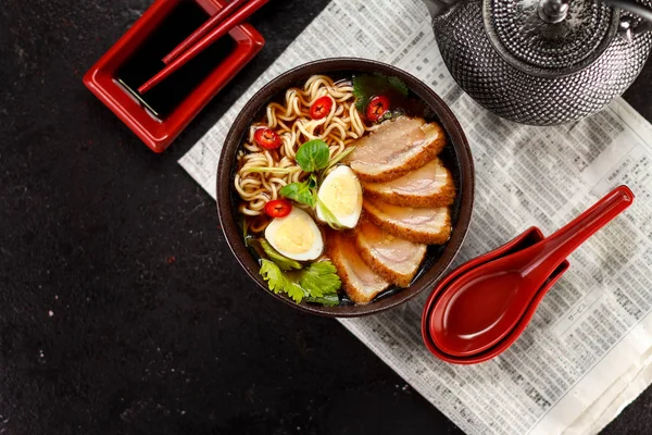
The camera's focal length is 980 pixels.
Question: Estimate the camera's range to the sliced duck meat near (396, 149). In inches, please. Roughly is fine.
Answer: 28 inches.

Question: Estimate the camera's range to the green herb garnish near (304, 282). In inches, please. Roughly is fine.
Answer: 28 inches.

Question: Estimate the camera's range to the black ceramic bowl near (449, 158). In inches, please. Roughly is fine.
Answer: 28 inches.

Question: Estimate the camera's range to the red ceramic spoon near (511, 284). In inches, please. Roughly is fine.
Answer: 29 inches.

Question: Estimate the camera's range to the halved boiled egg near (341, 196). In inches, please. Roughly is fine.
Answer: 27 inches.

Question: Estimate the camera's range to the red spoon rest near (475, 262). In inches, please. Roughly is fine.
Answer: 29 inches.

